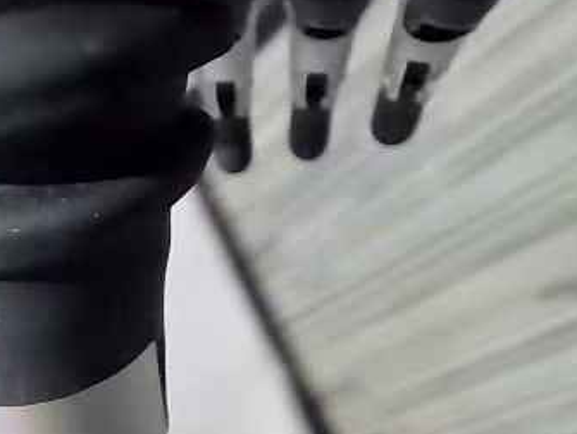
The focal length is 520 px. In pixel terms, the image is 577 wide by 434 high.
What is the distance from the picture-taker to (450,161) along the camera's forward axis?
0.632 meters

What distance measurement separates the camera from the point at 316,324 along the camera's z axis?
73.5 centimetres

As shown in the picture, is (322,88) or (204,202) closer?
(322,88)

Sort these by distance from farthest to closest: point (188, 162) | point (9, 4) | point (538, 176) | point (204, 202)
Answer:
point (204, 202) > point (538, 176) > point (188, 162) > point (9, 4)

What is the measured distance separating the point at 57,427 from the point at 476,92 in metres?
0.628

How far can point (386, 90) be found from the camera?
0.170m

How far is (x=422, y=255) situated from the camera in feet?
2.126

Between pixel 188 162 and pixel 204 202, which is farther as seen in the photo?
pixel 204 202

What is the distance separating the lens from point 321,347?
2.394 ft

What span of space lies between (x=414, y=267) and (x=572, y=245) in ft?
0.568

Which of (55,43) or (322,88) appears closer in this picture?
(55,43)

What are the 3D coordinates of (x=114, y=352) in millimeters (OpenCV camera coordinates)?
(-21, 16, 62)

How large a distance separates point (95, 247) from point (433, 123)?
2.078 feet

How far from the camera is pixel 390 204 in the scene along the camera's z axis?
67.5cm

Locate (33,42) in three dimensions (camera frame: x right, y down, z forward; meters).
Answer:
(-0.020, -0.014, 0.041)

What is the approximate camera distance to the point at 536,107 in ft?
1.898

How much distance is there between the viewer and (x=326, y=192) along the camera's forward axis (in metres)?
0.730

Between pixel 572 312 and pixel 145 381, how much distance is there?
583 millimetres

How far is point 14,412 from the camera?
6.1 centimetres

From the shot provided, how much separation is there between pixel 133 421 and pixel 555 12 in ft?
2.081

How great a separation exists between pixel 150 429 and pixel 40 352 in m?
0.023

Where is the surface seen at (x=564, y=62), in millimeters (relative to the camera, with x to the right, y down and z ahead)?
(289, -162, 564)

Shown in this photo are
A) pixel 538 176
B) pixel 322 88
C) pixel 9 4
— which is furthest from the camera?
pixel 538 176
